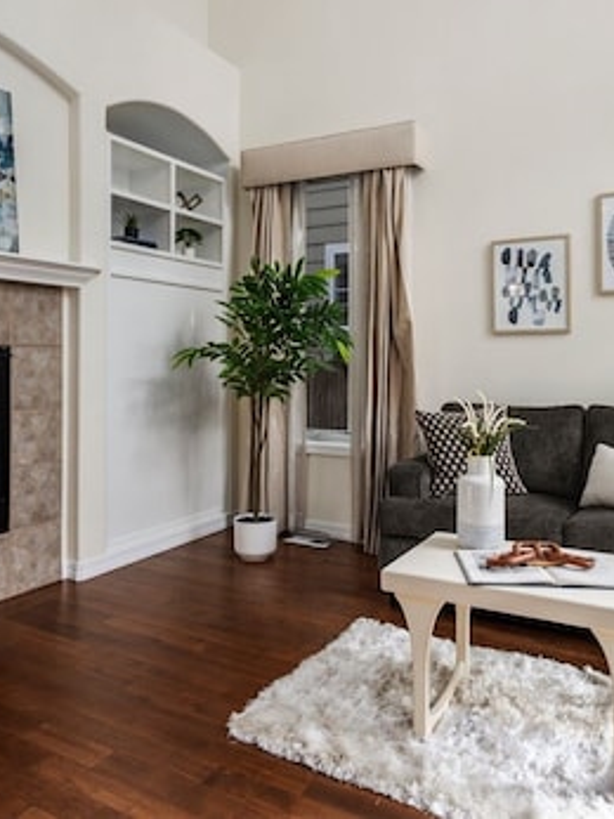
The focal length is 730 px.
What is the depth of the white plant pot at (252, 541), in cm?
422.7
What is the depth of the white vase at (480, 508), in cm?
248.8
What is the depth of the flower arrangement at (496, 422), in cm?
250.8
